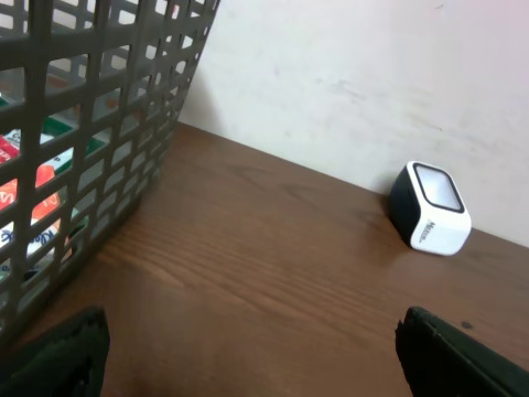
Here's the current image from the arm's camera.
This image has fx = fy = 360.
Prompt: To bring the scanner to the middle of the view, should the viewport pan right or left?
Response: right

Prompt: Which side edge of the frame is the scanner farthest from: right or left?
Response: left

